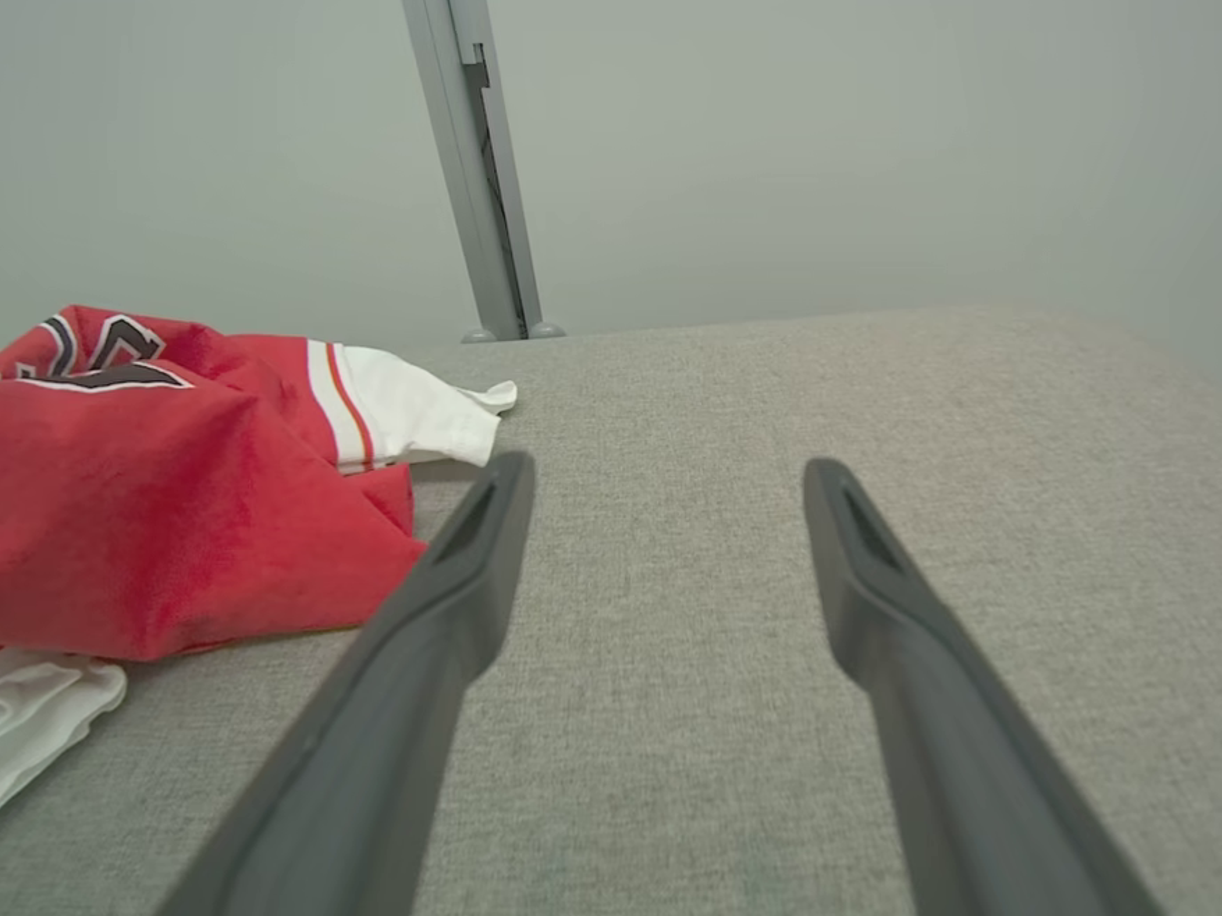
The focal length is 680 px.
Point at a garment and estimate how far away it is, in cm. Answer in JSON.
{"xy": [144, 506], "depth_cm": 18.0}
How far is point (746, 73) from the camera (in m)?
0.576
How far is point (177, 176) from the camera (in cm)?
60.4
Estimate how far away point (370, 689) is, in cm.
6.6
